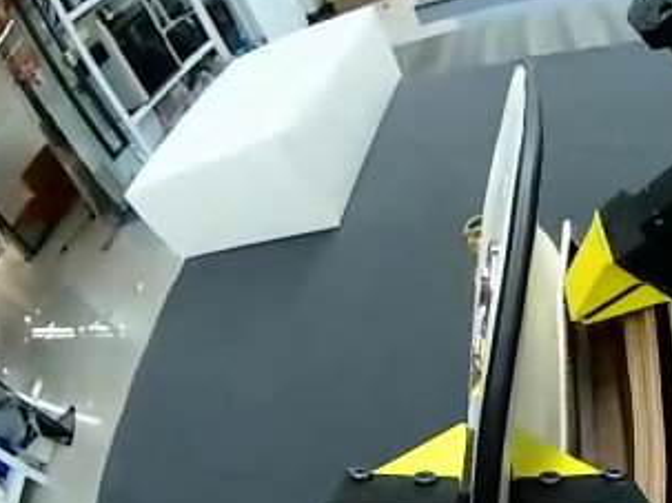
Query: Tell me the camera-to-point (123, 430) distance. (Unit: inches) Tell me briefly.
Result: The range from the camera to point (123, 430) is 21.3 in.
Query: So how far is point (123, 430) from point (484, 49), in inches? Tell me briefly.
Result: Point (484, 49) lies at a distance from point (123, 430) of about 32.1 in.
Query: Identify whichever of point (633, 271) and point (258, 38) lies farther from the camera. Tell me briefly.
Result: Of point (633, 271) and point (258, 38), the more remote from the camera is point (258, 38).
